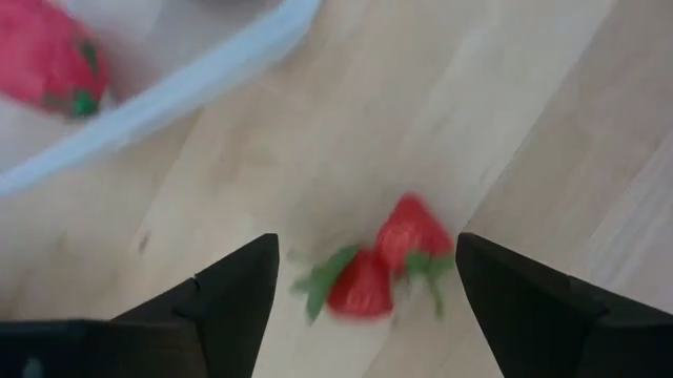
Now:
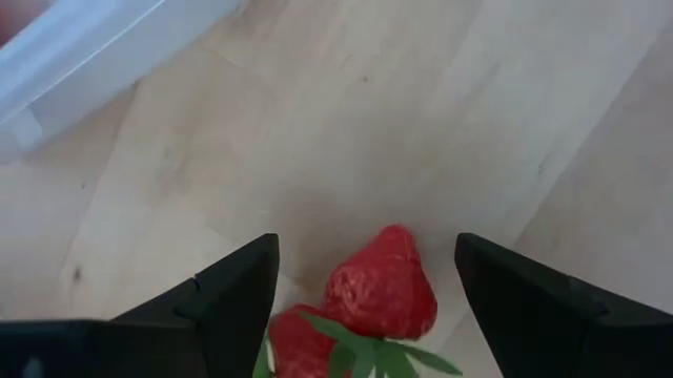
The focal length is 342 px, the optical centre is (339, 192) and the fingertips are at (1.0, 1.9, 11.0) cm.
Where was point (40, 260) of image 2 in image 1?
[114, 233]
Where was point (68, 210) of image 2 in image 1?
[141, 196]
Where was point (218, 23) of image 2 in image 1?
[270, 67]
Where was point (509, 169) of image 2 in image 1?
[460, 178]
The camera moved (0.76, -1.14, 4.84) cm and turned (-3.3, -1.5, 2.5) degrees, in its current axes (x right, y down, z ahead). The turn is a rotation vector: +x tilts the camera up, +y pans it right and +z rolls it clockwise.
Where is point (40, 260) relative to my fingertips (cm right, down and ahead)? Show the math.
Match in image 1: (114, 233)
Lens distortion: small
Without the rotation = (114, 233) rotated by (3.3, 1.5, -2.5) degrees = (129, 222)
Shift in x = 129 − 40 = 89 px
Pixels from centre = 129 − 339 = -210 px
Depth = (focal length × move right − pixels from centre × move ahead) / shift = (342 × 0.76 − (-210) × 4.84) / 89 = (259.92 − (-1016.4)) / 89 = 1276.32 / 89 = 14.3 cm
Right of the camera ≈ -12.7 cm
Down from the camera ≈ 2.9 cm
Offset = (right, down, depth) − fingertips = (-12.7, 2.9, 14.3) − (1.0, 1.9, 11.0) = (-13.7, 1.0, 3.3) cm
Between the fingers? no
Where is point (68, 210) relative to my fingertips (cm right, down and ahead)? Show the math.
Match in image 1: (141, 196)
Lens distortion: small
Without the rotation = (141, 196) rotated by (3.3, 1.5, -2.5) degrees = (153, 185)
Shift in x = 153 − 68 = 85 px
Pixels from centre = 153 − 339 = -186 px
Depth = (focal length × move right − pixels from centre × move ahead) / shift = (342 × 0.76 − (-186) × 4.84) / 85 = (259.92 − (-900.24)) / 85 = 1160.16 / 85 = 13.6 cm
Right of the camera = (x − centre x) × depth / focal length = (68 − 339) × 13.6 / 342 = -10.8 cm
Down from the camera = (y − centre y) × depth / focal length = (210 − 192) × 13.6 / 342 = 0.7 cm
Offset = (right, down, depth) − fingertips = (-10.8, 0.7, 13.6) − (1.0, 1.9, 11.0) = (-11.8, -1.2, 2.6) cm
Between the fingers? no
